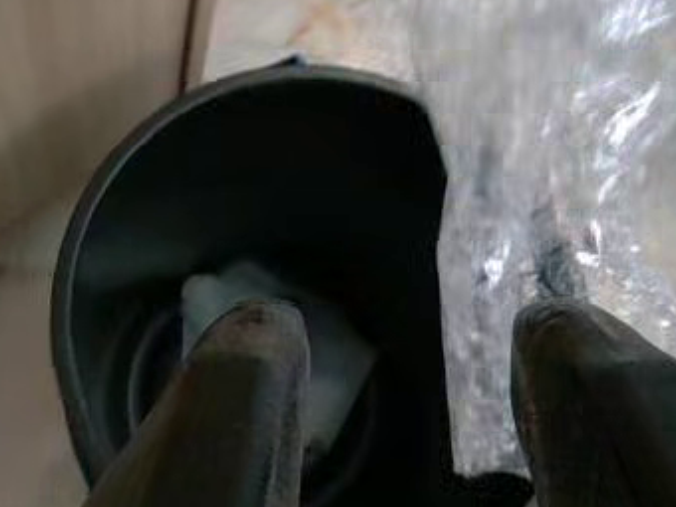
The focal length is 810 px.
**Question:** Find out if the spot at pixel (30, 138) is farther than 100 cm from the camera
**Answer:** no

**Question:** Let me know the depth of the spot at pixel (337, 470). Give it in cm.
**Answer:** approx. 61.5 cm

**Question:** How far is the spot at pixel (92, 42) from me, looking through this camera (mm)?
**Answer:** approx. 449 mm

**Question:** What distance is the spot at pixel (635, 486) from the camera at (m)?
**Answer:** approx. 0.062 m

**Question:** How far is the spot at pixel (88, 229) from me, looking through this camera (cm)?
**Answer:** approx. 39.2 cm

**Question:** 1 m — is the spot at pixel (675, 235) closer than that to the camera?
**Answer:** yes

